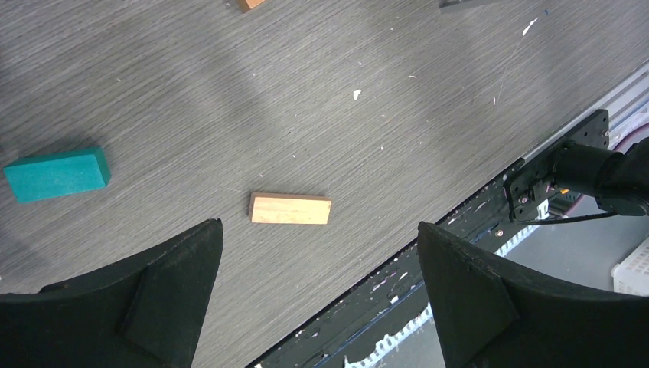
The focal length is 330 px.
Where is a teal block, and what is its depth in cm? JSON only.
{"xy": [68, 172], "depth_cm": 21.6}
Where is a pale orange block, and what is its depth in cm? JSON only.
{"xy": [275, 208], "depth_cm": 29.7}
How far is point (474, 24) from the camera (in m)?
0.341
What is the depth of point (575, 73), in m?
0.430
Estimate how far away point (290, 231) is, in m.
0.326
